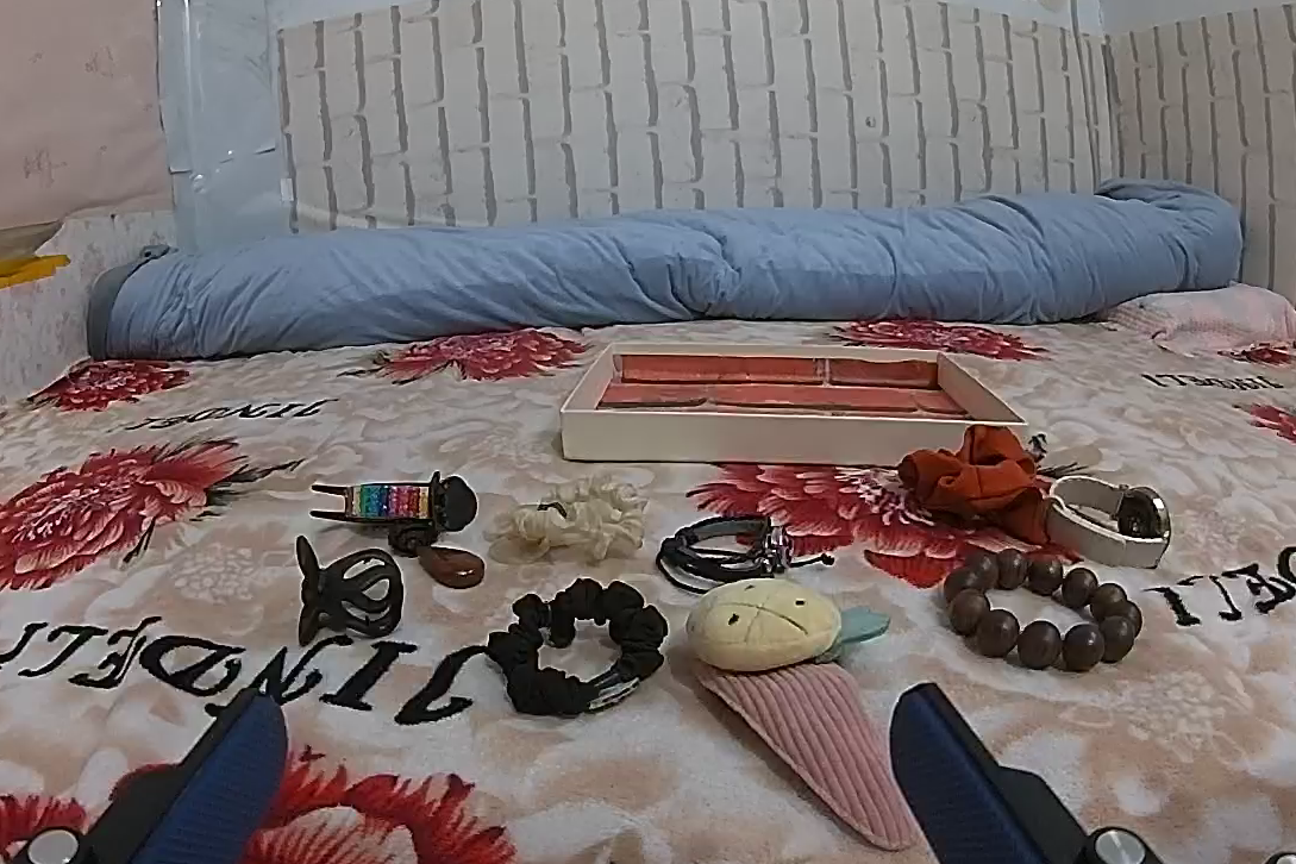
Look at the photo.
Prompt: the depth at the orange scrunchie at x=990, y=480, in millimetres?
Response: 363 mm

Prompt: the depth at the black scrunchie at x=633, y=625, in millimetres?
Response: 281 mm

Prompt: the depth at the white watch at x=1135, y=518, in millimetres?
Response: 334 mm

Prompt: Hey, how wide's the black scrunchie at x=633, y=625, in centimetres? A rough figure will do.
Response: 7 cm

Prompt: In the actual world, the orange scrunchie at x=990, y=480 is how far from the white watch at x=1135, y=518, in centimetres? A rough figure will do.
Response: 10 cm

